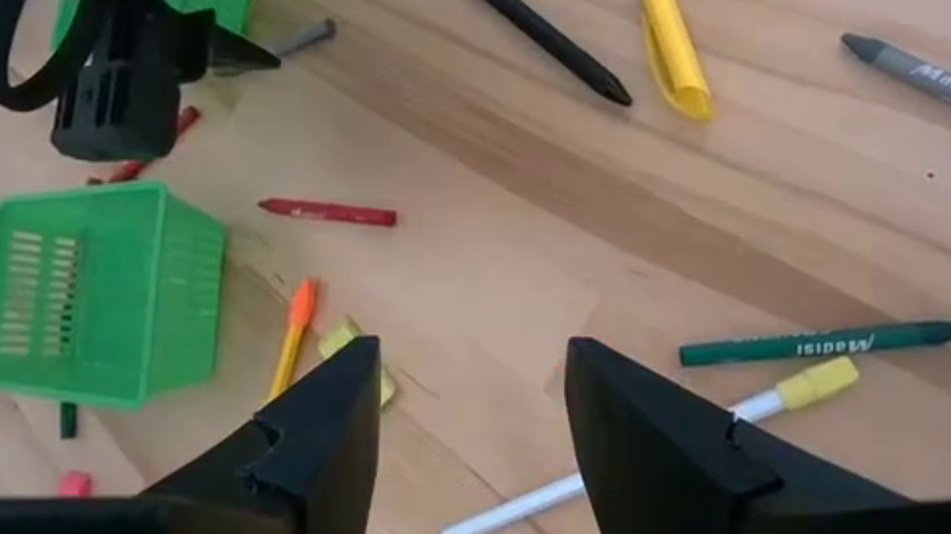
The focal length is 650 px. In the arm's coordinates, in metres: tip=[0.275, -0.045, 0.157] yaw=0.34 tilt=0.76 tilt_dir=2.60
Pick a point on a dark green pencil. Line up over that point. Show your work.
Dark green pencil: pixel (906, 335)
Where the gripper would land: (668, 375)
Gap right in the picture ≈ 0.076 m
Gap up in the picture ≈ 0.011 m
Picture right, in the arm's axes = (cos(yaw), sin(yaw)) = (cos(0.34), sin(0.34)) = (0.943, 0.333)
Picture up, in the arm's axes = (-sin(yaw), cos(yaw)) = (-0.333, 0.943)
Move = gap right · picture right + gap up · picture up = 0.076 · (0.943, 0.333) + 0.011 · (-0.333, 0.943) = (0.068, 0.036) m
Target = tip + move = (0.275, -0.045) + (0.068, 0.036) = (0.343, -0.009) m
Length of the move = √(0.068² + 0.036²) = 0.077 m
Lined up already (within 0.02 m)? 0.077 ≥ 0.02, so no
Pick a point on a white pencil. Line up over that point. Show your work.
White pencil: pixel (804, 389)
Where the gripper would land: (668, 375)
Gap right in the picture ≈ 0.046 m
Gap up in the picture ≈ -0.006 m
Picture right, in the arm's axes = (cos(yaw), sin(yaw)) = (cos(0.34), sin(0.34)) = (0.943, 0.333)
Picture up, in the arm's axes = (-sin(yaw), cos(yaw)) = (-0.333, 0.943)
Move = gap right · picture right + gap up · picture up = 0.046 · (0.943, 0.333) + (-0.006) · (-0.333, 0.943) = (0.045, 0.010) m
Target = tip + move = (0.275, -0.045) + (0.045, 0.010) = (0.320, -0.035) m
Length of the move = √(0.045² + 0.010²) = 0.046 m
Lined up already (within 0.02 m)? 0.046 ≥ 0.02, so no
